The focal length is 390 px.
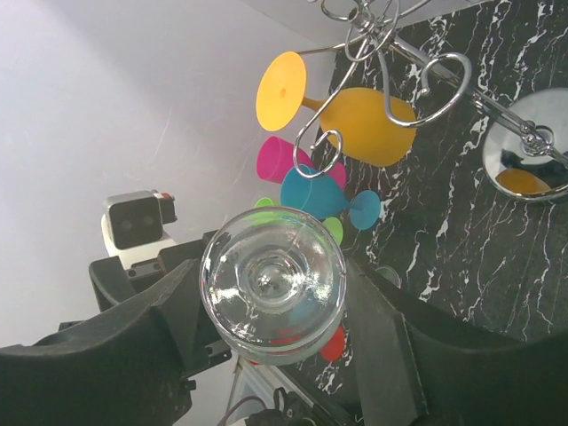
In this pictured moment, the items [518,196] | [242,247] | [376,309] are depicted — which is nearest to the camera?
[376,309]

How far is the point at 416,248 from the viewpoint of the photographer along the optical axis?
1.994ft

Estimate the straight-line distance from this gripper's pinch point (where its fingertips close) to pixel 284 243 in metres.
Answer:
0.010

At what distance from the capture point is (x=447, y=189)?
1.916ft

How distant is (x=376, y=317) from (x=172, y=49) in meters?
0.786

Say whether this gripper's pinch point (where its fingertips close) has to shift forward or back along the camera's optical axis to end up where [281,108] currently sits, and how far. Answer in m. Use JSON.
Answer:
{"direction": "forward", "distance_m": 0.214}

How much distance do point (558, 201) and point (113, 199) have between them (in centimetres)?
49.0

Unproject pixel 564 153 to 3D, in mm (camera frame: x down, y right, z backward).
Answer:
(-69, 325, -446)

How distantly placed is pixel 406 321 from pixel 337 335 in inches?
25.84

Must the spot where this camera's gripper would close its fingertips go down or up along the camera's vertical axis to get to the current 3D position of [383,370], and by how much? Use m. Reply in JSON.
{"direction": "down", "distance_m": 0.017}

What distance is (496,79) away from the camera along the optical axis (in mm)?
555

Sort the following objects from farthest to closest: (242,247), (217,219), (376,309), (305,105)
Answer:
(217,219)
(305,105)
(242,247)
(376,309)

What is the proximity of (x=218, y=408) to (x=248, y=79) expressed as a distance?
805 mm

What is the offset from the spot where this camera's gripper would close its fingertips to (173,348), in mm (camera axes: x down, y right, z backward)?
(15, -26, 48)

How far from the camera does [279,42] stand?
0.875m

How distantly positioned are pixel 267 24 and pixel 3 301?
2.511 ft

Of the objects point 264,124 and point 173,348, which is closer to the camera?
point 173,348

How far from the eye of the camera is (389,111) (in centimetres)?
25.0

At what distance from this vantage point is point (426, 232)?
59.9 centimetres

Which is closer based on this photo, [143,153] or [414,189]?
[414,189]

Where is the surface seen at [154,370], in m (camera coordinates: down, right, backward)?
(0.036, -0.029, -0.086)

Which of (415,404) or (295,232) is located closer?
(415,404)

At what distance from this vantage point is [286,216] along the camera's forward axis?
15.0 centimetres

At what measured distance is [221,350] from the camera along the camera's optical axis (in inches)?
11.42

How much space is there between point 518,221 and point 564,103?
0.148 meters

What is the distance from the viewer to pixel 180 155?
0.804m

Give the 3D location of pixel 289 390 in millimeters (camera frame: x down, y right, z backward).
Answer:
(367, 12, -791)
